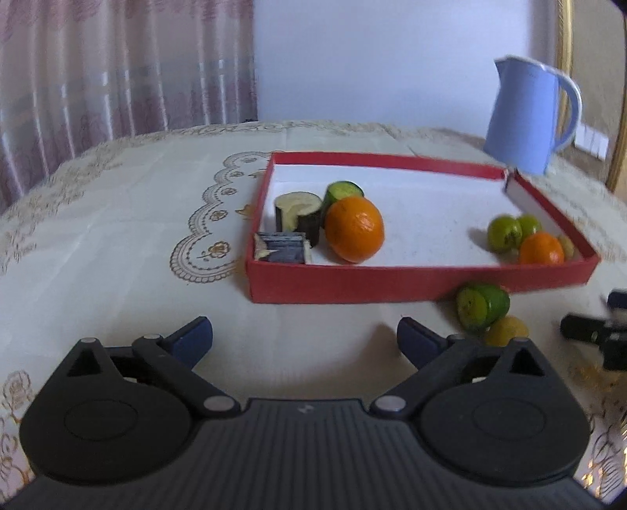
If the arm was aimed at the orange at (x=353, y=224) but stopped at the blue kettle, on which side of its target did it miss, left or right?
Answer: right
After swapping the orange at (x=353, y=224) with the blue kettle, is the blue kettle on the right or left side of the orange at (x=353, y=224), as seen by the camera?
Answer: left
